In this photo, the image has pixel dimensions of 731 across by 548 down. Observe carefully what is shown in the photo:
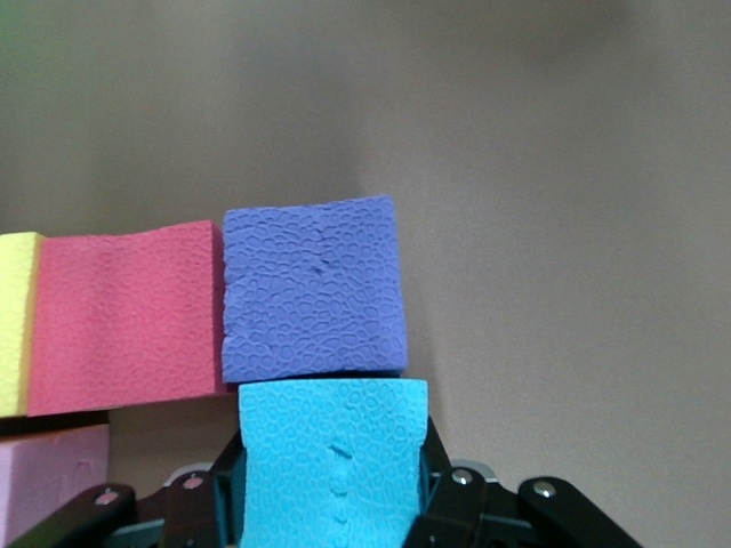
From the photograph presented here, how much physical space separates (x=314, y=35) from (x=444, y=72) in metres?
0.073

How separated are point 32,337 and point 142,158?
0.381 feet

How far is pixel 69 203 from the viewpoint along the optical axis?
0.220 m

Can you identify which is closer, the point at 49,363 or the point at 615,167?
the point at 49,363

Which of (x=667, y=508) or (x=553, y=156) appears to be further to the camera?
(x=553, y=156)

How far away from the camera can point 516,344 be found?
19.3cm

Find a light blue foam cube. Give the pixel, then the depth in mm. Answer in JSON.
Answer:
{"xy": [332, 458], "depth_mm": 129}

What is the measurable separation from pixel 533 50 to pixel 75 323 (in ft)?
0.790

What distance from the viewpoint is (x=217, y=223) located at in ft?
0.698

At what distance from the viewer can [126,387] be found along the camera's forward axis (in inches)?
5.33

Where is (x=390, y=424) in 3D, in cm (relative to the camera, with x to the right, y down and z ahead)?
(0.6, 4.4, 13.1)

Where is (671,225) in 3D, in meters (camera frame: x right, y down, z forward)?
(0.141, -0.023, 0.203)

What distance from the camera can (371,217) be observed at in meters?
0.147

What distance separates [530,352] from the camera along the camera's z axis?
0.192 m

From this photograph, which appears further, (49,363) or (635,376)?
(635,376)

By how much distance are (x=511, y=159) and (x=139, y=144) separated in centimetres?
18.8

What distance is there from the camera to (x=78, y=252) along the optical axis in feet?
0.475

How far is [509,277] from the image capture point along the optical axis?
0.657 feet
